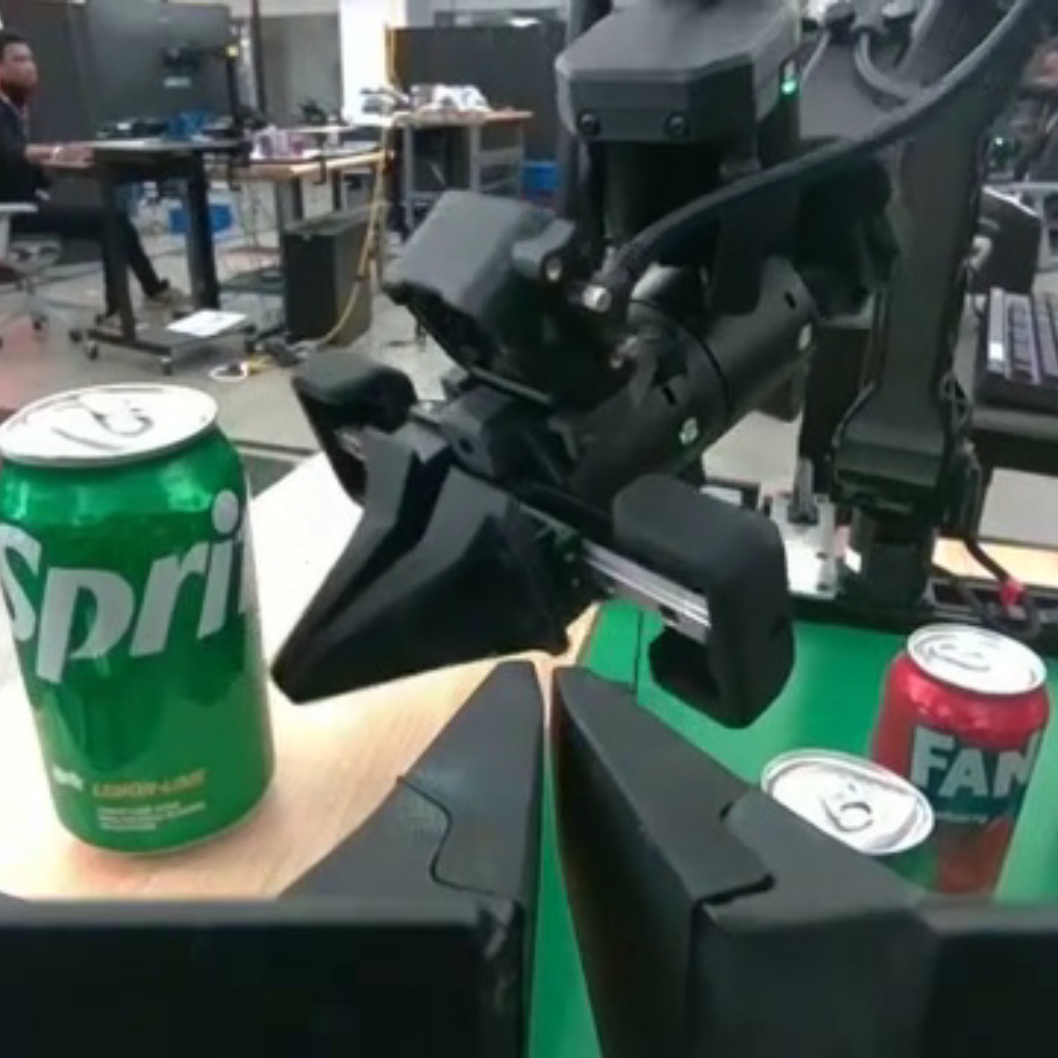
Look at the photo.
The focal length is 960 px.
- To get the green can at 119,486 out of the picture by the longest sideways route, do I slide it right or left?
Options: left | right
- right
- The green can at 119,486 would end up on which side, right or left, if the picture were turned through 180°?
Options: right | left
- right
